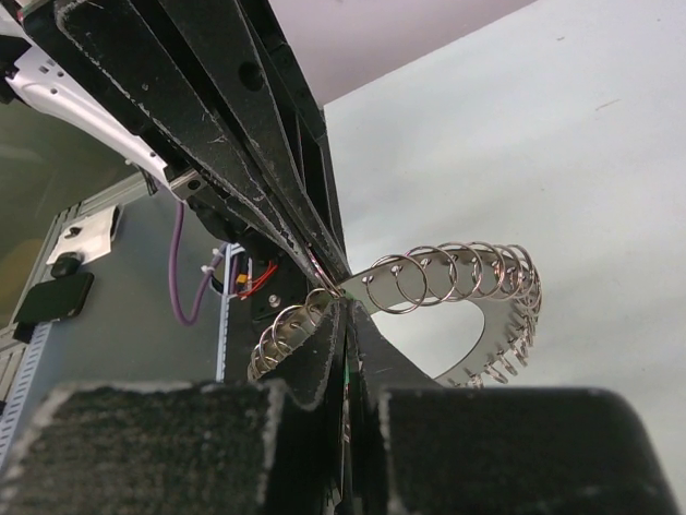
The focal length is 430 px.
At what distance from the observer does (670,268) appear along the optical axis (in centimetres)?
32.8

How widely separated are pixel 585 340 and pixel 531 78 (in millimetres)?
334

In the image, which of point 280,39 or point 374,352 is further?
point 280,39

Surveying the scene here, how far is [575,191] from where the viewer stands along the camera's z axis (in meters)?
0.40

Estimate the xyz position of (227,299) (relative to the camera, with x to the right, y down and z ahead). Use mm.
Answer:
(-143, 52, 529)

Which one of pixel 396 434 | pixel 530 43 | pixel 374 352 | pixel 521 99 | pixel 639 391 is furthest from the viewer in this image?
pixel 530 43

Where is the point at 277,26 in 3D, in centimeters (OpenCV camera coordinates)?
(-2.6, -9.3, 17.2)

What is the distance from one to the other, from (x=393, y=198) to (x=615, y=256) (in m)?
0.24

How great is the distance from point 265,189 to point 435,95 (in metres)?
0.48

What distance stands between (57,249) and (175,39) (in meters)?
0.80

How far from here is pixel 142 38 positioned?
5.13 inches

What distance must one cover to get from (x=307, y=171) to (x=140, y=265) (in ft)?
1.80

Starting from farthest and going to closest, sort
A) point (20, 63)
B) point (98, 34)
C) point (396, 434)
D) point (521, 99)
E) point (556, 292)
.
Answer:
1. point (521, 99)
2. point (20, 63)
3. point (556, 292)
4. point (98, 34)
5. point (396, 434)

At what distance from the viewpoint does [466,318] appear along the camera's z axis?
381mm

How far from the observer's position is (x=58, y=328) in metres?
0.66

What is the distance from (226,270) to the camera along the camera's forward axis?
1.836 ft

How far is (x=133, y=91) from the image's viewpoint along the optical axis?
0.445 ft

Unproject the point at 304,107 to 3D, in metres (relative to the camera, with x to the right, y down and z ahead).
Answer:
(-0.017, -0.067, 0.192)

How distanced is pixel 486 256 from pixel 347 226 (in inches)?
14.24

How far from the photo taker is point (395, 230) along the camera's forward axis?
1.551ft

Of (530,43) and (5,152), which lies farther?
(5,152)

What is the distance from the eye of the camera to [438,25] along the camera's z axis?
2.089 ft
